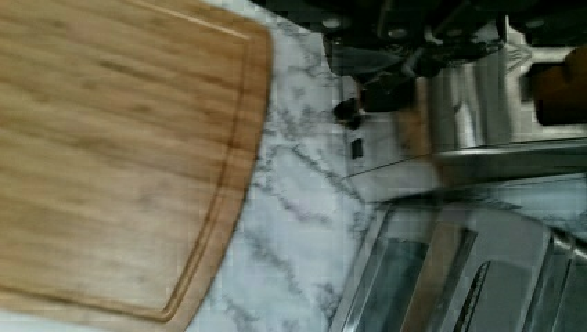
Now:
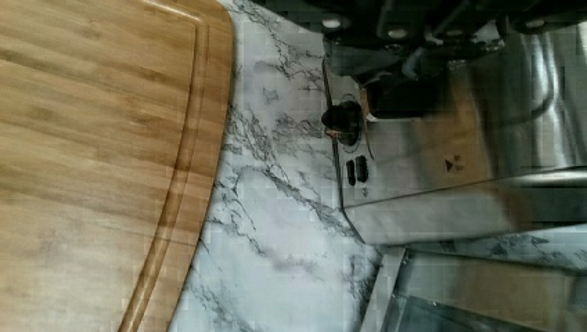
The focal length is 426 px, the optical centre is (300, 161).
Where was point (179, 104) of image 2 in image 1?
[232, 100]
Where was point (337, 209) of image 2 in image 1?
[345, 178]
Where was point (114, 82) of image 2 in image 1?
[187, 85]
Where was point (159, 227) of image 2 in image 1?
[218, 187]
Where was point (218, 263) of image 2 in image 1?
[257, 214]
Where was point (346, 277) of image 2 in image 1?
[351, 228]
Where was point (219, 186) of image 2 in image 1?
[259, 159]
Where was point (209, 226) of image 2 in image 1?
[252, 188]
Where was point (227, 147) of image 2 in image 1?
[265, 131]
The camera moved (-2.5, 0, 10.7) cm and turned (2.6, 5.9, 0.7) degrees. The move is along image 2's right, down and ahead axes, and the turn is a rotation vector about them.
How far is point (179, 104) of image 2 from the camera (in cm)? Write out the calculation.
Match in image 1: (232, 100)
Lens distortion: small
Without the rotation = (232, 100) rotated by (-2.6, -5.9, -0.7) degrees = (186, 120)
Disparity in y = 120 - 104 = 16 px
Pixels from centre = 120 - 161 = -41 px
Depth = (focal length * move down - pixels from centre * move ahead) / disparity = (426 * 0 - (-41) * 10.7) / 16 = (0 - (-438.7)) / 16 = 438.7 / 16 = 27.4 cm
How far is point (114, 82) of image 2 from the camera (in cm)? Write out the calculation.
Match in image 1: (187, 85)
Lens distortion: small
Without the rotation = (187, 85) rotated by (-2.6, -5.9, -0.7) degrees = (139, 104)
Disparity in x = 139 - 114 = 25 px
Pixels from centre = 139 - 300 = -161 px
Depth = (focal length * move right - pixels from centre * move ahead) / disparity = (426 * (-2.5) - (-161) * 10.7) / 25 = (-1065 - (-1722.7)) / 25 = 657.7 / 25 = 26.3 cm
